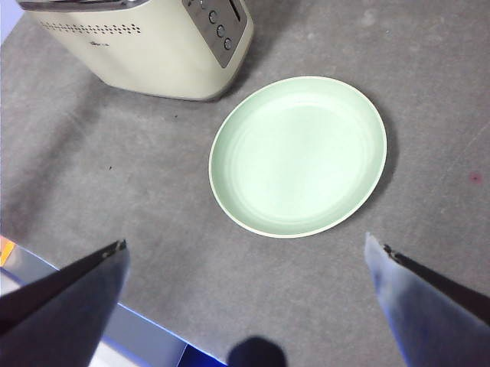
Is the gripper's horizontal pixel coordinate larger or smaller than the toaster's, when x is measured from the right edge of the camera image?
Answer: Smaller
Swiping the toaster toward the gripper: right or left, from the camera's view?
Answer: Right
